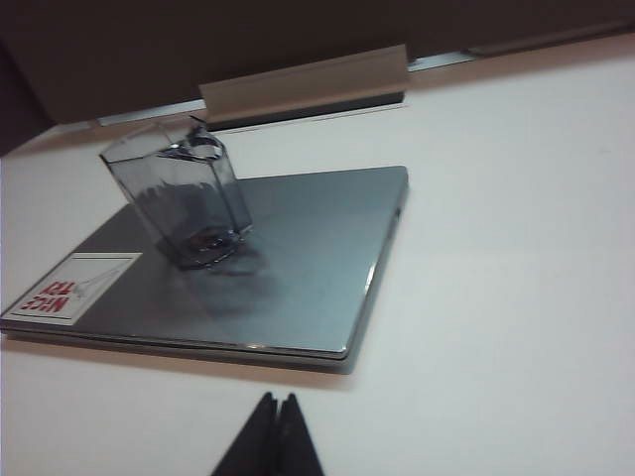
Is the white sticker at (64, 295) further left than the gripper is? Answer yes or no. yes
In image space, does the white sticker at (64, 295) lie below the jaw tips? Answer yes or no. no
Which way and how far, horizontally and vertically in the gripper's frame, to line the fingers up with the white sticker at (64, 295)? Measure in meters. left by 0.220 m, then down by 0.167 m
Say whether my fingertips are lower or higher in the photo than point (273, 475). higher
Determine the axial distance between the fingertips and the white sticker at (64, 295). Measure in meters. 0.242 m
